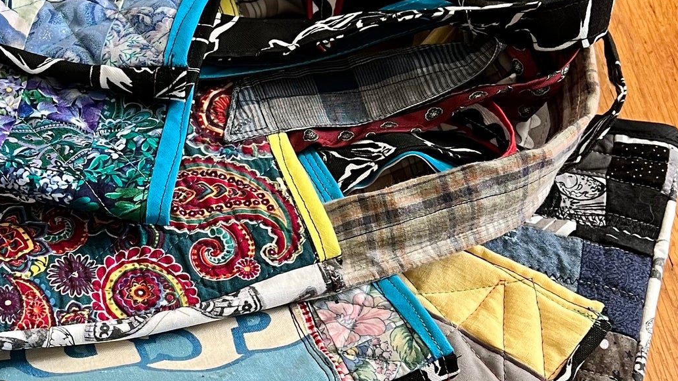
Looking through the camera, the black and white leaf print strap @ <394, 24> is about 76.6 cm away.
